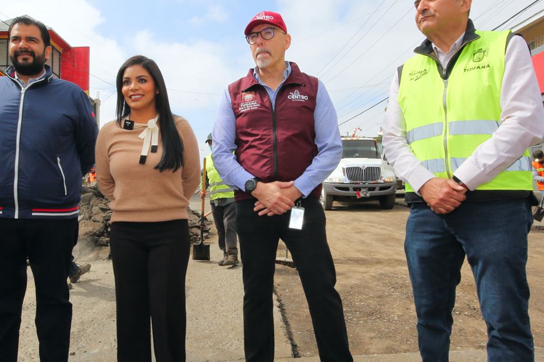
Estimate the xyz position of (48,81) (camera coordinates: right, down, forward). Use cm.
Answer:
(-132, -59, 268)

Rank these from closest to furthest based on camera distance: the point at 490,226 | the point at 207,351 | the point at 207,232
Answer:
the point at 490,226, the point at 207,351, the point at 207,232

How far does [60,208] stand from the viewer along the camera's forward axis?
2.51 metres

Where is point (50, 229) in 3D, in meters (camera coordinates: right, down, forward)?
(-1.22, 0.27, 2.48)

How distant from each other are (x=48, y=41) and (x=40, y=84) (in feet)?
1.19

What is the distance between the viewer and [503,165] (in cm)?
206

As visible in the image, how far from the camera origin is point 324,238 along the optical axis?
2.50m

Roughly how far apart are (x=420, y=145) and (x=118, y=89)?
1630mm

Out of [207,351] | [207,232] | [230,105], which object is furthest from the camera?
[207,232]

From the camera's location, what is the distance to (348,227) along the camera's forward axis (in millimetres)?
10380

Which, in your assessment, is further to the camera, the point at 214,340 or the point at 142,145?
the point at 214,340

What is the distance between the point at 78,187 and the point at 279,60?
1.38 m

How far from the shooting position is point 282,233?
8.34 feet

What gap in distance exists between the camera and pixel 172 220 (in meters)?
2.45

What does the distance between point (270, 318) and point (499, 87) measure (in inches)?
61.9

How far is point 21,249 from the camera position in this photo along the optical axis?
98.4 inches

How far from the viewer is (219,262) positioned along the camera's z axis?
6.73 metres

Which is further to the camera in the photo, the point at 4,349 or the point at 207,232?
the point at 207,232

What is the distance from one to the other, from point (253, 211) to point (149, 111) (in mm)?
813

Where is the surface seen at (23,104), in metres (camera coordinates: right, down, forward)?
(-1.38, -0.43, 2.51)

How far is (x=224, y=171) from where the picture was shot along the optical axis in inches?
102

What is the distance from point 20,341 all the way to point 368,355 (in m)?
2.61

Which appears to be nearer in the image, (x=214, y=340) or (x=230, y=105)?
(x=230, y=105)
